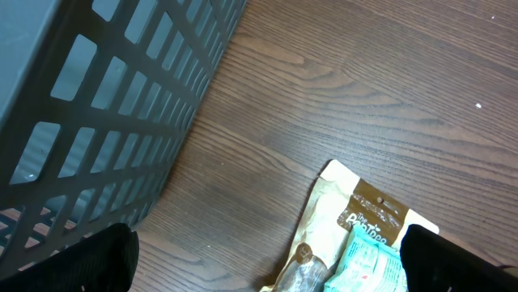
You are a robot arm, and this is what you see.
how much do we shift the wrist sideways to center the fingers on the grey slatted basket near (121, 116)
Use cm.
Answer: That's 8 cm to the left.
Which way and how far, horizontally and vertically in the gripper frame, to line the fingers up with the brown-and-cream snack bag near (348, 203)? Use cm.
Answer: The gripper should go 10 cm to the right and 12 cm down.
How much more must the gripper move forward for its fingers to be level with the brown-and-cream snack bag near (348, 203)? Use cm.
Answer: The brown-and-cream snack bag near (348, 203): 18 cm.
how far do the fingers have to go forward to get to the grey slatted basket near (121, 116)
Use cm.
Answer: Around 8 cm forward.
